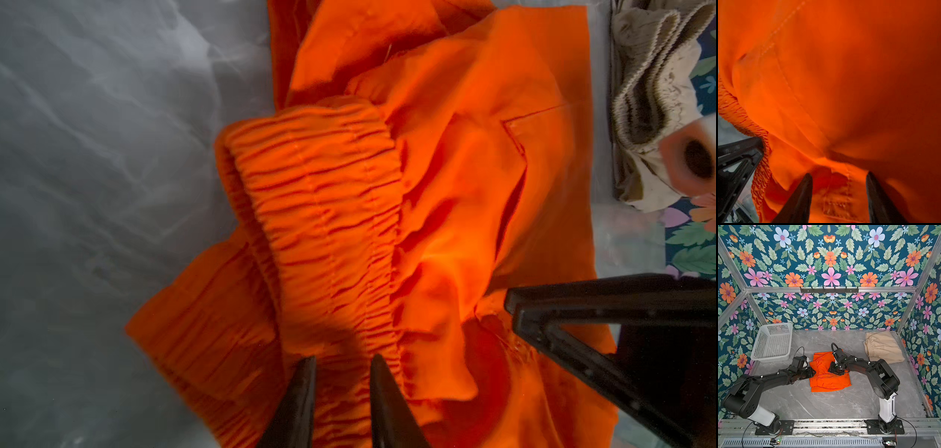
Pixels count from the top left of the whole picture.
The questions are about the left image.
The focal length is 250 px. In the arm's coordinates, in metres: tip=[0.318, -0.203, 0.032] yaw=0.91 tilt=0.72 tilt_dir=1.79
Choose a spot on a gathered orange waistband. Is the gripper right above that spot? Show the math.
Gathered orange waistband: pixel (310, 201)
Spot straight below the gripper: (341, 371)
Gap right in the picture ~ -0.019 m
Gap up in the picture ~ 0.057 m
Picture right, in the arm's axes = (cos(yaw), sin(yaw)) = (cos(0.91), sin(0.91)) = (0.614, 0.790)
Picture up, in the arm's axes = (-sin(yaw), cos(yaw)) = (-0.790, 0.614)
Move = gap right * picture right + gap up * picture up = -0.019 * (0.614, 0.790) + 0.057 * (-0.790, 0.614) = (-0.057, 0.020) m
New position = tip + move = (0.318, -0.203) + (-0.057, 0.020) = (0.261, -0.183) m
Length of the move = sqrt((-0.057)**2 + 0.020**2) = 0.060 m
Lined up (within 0.02 m)? 0.060 >= 0.02, so no
